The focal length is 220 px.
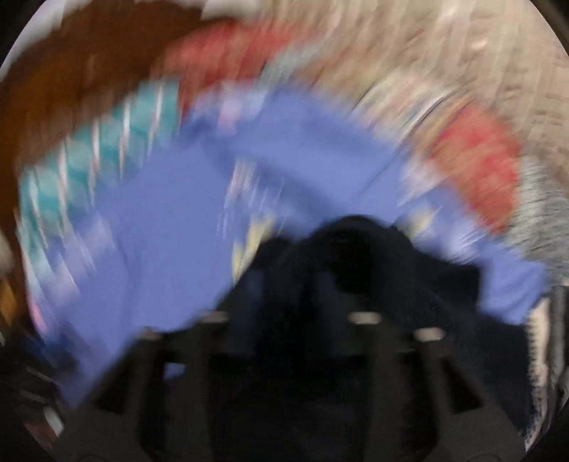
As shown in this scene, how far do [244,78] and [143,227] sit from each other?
45.5 cm

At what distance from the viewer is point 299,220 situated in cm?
35.9

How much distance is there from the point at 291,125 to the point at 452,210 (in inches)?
13.98

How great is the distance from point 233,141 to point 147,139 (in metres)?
0.28

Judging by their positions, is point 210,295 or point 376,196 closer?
point 210,295

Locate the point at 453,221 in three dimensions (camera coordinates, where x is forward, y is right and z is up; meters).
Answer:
(0.314, 0.303, 0.007)

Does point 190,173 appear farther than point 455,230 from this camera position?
Yes

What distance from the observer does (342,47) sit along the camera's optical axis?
0.43 m

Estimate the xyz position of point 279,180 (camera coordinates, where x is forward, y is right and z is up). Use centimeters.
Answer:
(38.0, -1.5, 7.9)

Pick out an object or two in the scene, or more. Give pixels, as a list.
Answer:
- dark garment (355, 269)

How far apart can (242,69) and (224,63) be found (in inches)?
2.50

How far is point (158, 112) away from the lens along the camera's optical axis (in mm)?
480

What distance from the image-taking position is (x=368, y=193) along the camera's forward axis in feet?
1.18

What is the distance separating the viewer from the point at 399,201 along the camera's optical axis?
0.35 metres

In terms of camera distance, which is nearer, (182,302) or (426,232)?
(182,302)

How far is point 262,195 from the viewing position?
38.2 cm

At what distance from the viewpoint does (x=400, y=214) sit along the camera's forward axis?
1.124 ft

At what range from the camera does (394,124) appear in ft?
1.18
